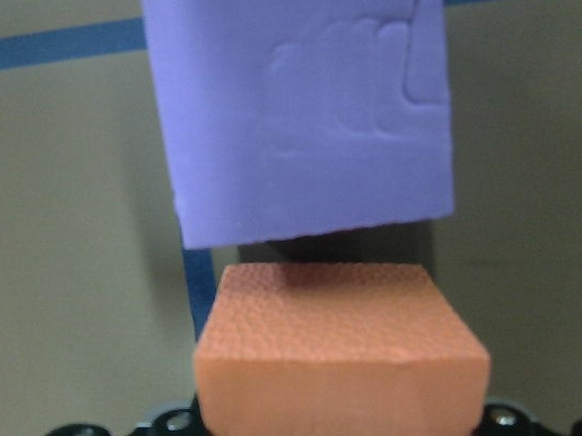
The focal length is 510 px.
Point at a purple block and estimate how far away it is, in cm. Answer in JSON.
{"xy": [305, 99], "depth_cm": 10.3}
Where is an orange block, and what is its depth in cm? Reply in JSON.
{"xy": [342, 375], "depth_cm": 9.6}
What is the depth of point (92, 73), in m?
0.17
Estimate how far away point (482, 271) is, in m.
0.17
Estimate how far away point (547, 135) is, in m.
0.16
